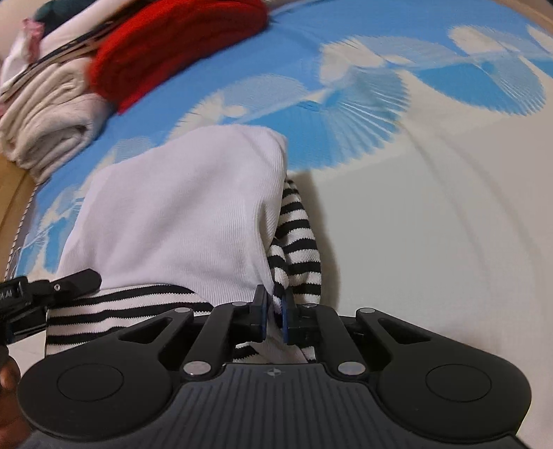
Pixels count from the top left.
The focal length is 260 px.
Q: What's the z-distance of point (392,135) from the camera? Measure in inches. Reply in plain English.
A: 10.2 inches or so.
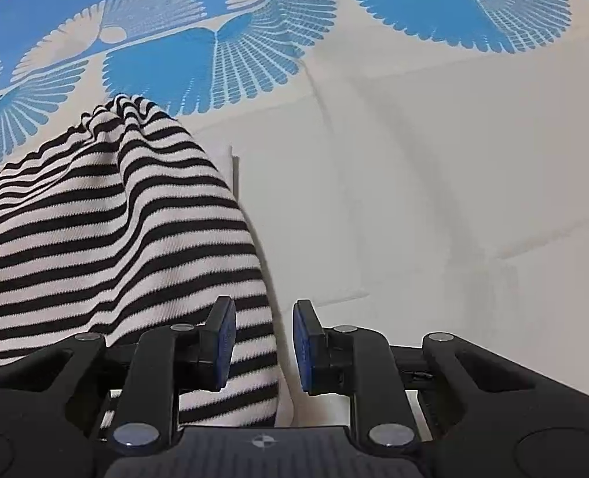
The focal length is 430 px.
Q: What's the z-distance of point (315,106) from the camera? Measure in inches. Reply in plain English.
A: 12.8 inches or so.
